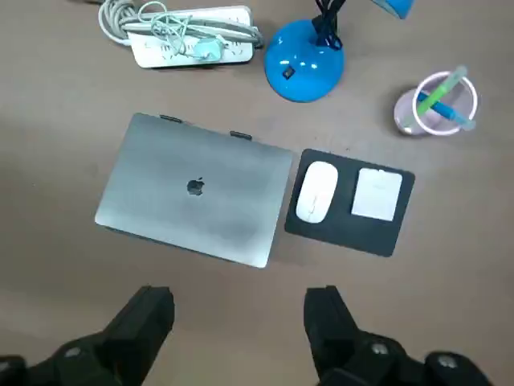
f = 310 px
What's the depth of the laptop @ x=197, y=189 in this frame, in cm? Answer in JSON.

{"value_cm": 53.9}

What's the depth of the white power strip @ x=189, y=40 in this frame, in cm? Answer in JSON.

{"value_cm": 49.2}

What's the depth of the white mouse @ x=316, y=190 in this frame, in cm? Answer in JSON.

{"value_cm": 55.2}

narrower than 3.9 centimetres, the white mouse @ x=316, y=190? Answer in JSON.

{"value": false}

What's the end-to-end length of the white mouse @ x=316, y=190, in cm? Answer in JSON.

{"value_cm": 11.1}

